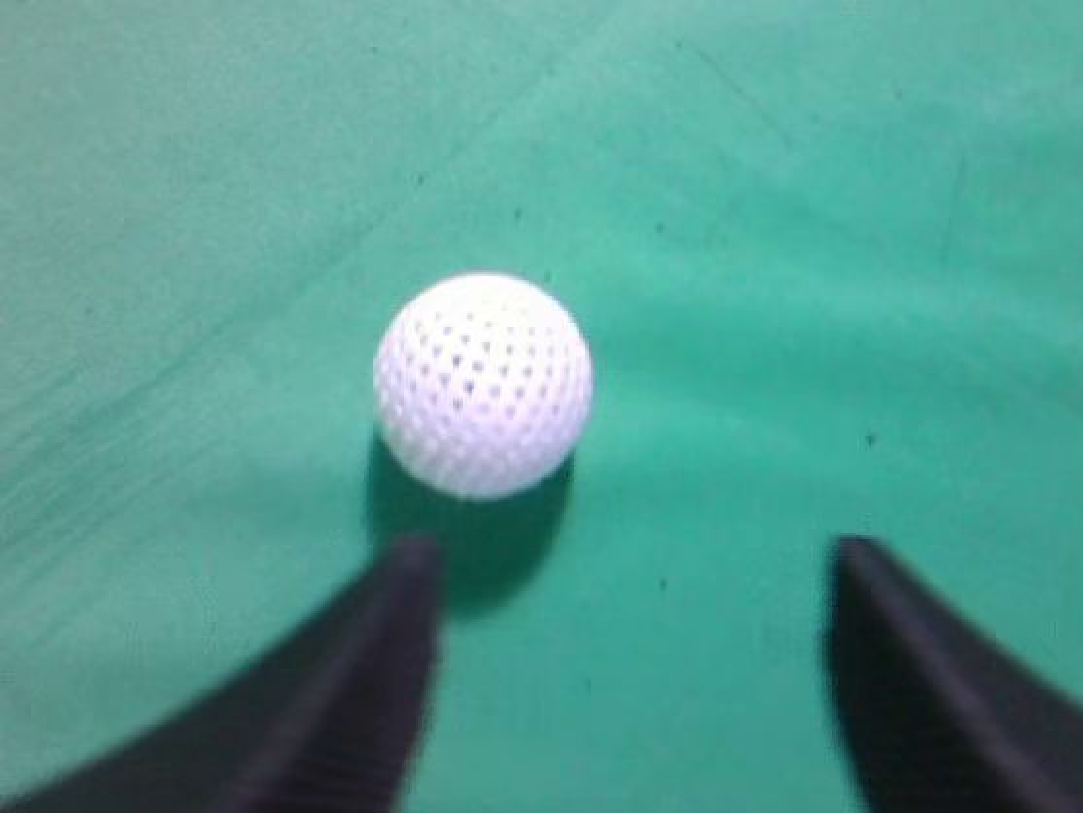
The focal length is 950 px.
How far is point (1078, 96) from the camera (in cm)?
21.2
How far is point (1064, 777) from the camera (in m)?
0.070
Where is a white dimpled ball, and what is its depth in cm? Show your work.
Location: (481, 374)
Opposite edges: (483, 273), (483, 498)
Size in the image = 498 - 273 = 225 px
Actual size ≈ 3.8 cm
Distance from the camera = focal length × actual size / size in the image = 950 × 3.8 / 225 = 16.0 cm
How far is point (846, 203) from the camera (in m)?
0.206
